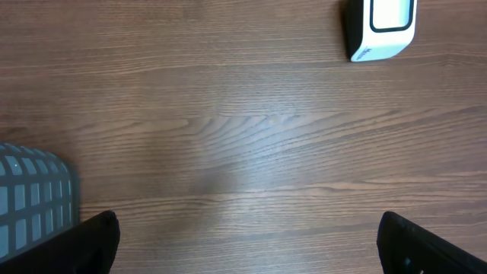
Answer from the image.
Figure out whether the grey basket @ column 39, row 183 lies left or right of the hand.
left
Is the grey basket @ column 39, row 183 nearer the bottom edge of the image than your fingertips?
no
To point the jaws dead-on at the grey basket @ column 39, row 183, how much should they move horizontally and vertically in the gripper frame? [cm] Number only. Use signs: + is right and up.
(-23.7, -10.0)
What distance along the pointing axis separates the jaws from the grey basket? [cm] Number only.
16.0
